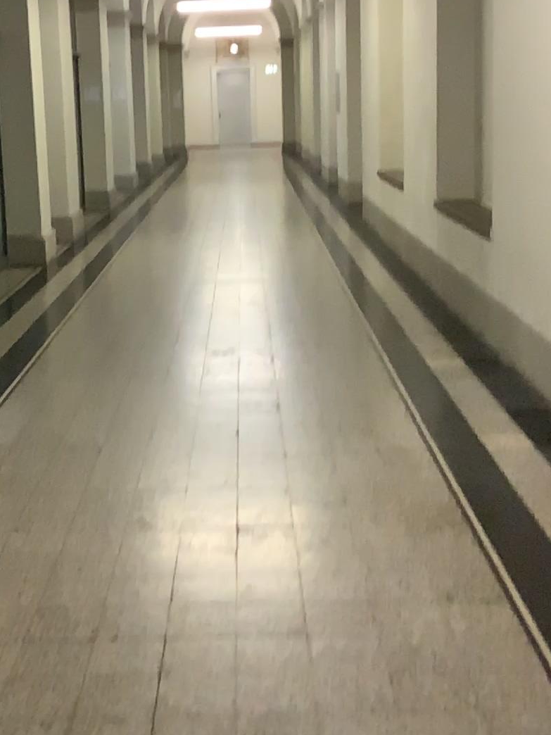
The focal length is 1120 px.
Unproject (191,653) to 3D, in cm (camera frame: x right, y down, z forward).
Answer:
(-23, 78, 315)

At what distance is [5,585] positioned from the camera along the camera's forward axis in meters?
3.58

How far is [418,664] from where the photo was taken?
3099 millimetres

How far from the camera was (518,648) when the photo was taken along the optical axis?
3.19 m

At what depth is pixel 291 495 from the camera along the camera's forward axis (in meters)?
4.33

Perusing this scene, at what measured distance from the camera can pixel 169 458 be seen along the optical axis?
186 inches

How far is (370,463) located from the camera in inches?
183

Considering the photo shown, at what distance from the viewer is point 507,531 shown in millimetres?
3976

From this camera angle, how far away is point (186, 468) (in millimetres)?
4598

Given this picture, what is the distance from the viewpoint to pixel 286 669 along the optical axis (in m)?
3.07

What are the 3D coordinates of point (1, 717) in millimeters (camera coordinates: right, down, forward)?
(-681, 860, 2838)
